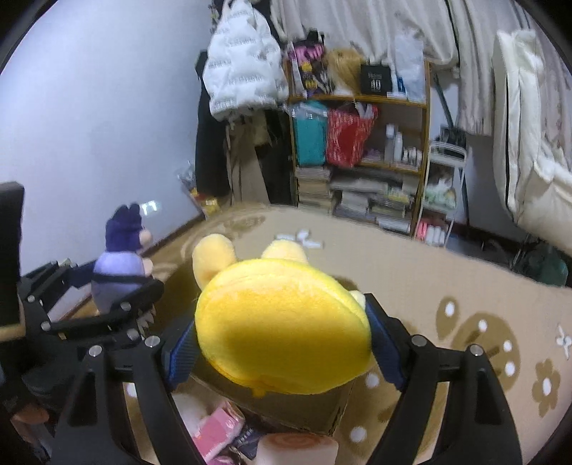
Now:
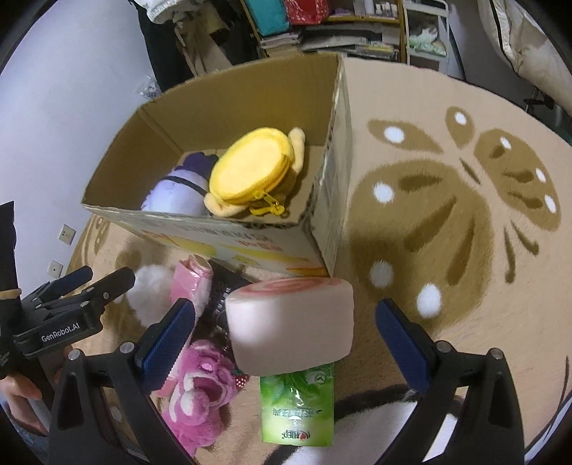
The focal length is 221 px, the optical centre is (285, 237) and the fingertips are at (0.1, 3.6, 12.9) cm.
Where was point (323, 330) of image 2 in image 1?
out of view
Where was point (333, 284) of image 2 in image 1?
[326, 445]
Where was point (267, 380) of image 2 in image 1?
out of view
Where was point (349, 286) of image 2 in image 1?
[336, 445]
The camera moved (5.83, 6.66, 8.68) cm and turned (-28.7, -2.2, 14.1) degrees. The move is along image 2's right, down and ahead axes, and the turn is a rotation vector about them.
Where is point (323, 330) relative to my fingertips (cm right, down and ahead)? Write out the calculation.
In image 1: out of view, so can't triangulate
Depth ≈ 12.2 cm
Right of the camera ≈ 2.3 cm
Down from the camera ≈ 5.5 cm
From the fingertips = (right, down, depth) - fingertips = (2.3, 5.5, 12.2) - (0.1, 3.6, 12.9) = (2.2, 1.9, -0.7) cm
Would the fingertips close on that exact spot? maybe
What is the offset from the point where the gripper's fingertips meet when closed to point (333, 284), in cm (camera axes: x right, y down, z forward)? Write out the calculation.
In image 1: (326, 445)
Lens distortion: too large to triangulate
Depth ≈ 13.0 cm
Right of the camera ≈ 2.9 cm
Down from the camera ≈ 2.9 cm
From the fingertips = (right, down, depth) - fingertips = (2.9, 2.9, 13.0) - (0.1, 3.6, 12.9) = (2.8, -0.7, 0.1) cm
Would the fingertips close on that exact spot? maybe
